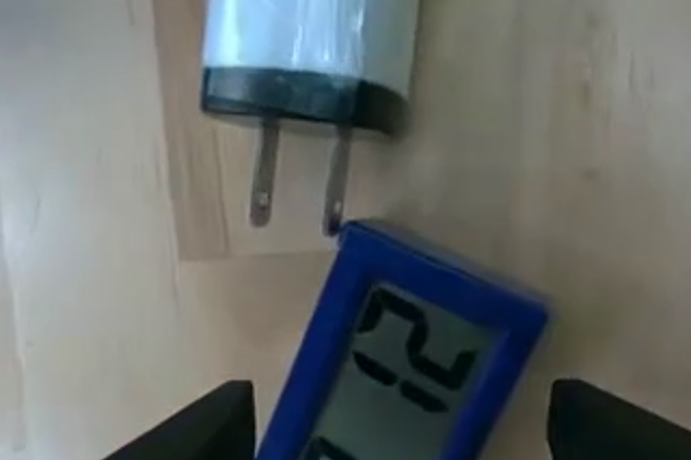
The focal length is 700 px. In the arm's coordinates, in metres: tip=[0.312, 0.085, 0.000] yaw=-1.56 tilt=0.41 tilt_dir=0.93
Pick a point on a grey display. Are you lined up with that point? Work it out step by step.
Grey display: at (419, 350)
Going straight down, the gripper lands at: (407, 404)
Gap right in the image ≈ 0.002 m
Gap up in the image ≈ 0.009 m
Image right, in the arm's axes = (cos(yaw), sin(yaw)) = (cos(-1.56), sin(-1.56)) = (0.011, -1.000)
Image up, in the arm's axes = (-sin(yaw), cos(yaw)) = (1.000, 0.011)
Move = gap right × image right + gap up × image up = 0.002 × (0.011, -1.000) + 0.009 × (1.000, 0.011) = (0.009, -0.002) m
New position = tip + move = (0.312, 0.085) + (0.009, -0.002) = (0.321, 0.083) m
Length of the move = √(0.009² + (-0.002)²) = 0.009 m
Lined up (within 0.02 m)? 0.009 < 0.02, so yes
